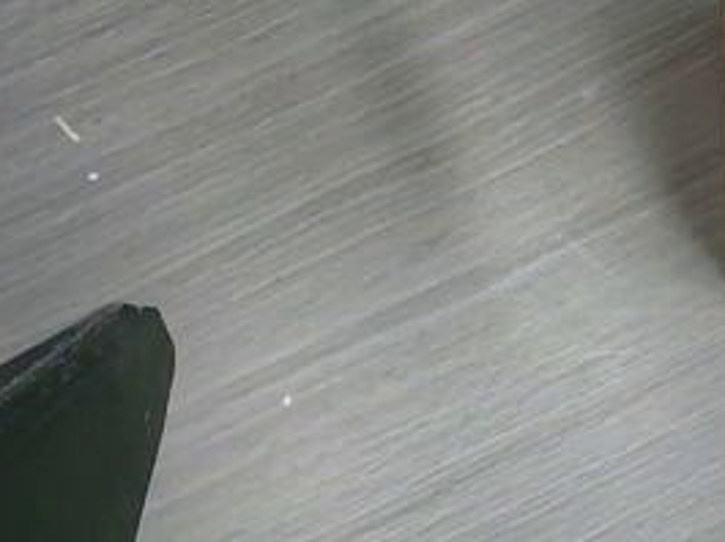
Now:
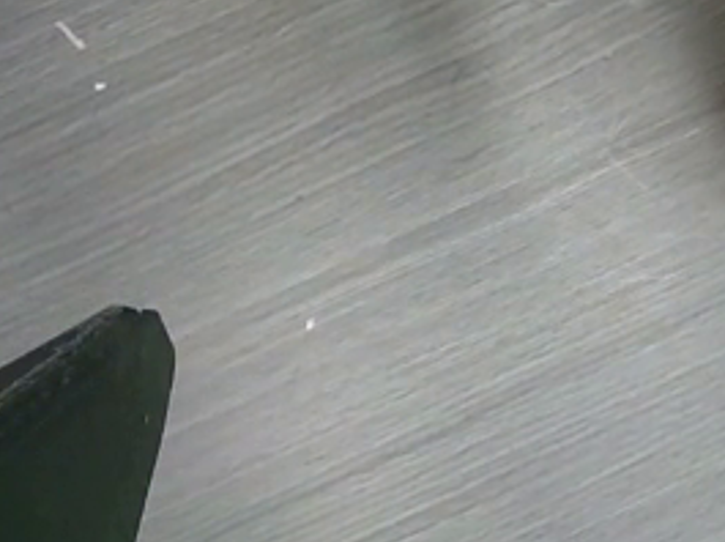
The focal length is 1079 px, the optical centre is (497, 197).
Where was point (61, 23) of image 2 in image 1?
[59, 118]
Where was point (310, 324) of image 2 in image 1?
[287, 400]
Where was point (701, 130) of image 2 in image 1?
[651, 212]
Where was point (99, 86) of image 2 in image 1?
[93, 175]
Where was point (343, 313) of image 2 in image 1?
[318, 389]
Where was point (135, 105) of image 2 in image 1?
[125, 193]
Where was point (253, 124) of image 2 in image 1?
[234, 210]
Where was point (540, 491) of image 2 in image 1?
out of view
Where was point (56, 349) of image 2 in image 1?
on the gripper
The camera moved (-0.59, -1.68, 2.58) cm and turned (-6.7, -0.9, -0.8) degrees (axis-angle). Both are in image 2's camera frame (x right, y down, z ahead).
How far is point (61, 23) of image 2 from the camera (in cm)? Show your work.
Same point in image 1: (59, 118)
Lens distortion: small
With the camera's turn undone = (59, 118) rotated by (6.7, 0.9, 0.8) degrees = (74, -16)
Parallax in y = -16 - 23 = -39 px
Pixels from centre = -16 - 197 = -213 px
Depth = (focal length * move down - pixels from centre * move ahead) / parallax = (1079 * (-1.68) - (-213) * 2.58) / (-39) = (-1812.72 - (-549.54)) / (-39) = -1263.18 / (-39) = 32.4 cm
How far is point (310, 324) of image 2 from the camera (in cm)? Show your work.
Same point in image 1: (287, 400)
Lens distortion: small
With the camera's turn undone = (287, 400) rotated by (6.7, 0.9, 0.8) degrees = (306, 268)
Parallax in y = 268 - 324 = -56 px
Pixels from centre = 268 - 197 = 71 px
Depth = (focal length * move down - pixels from centre * move ahead) / parallax = (1079 * (-1.68) - 71 * 2.58) / (-56) = (-1812.72 - 183.18) / (-56) = -1995.9 / (-56) = 35.6 cm
